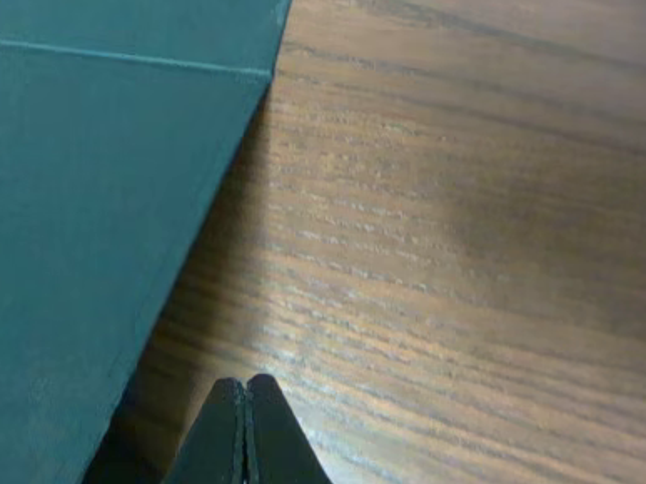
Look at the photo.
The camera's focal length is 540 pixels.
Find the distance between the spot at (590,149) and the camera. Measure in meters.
Approximately 0.204 m
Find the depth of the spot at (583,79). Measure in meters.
Approximately 0.208 m
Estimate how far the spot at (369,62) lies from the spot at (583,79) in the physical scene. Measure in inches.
Approximately 3.0 in
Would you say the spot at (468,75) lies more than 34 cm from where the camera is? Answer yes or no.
No
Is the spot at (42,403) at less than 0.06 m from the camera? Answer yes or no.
No
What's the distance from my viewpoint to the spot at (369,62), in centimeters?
Approximately 21.8 cm
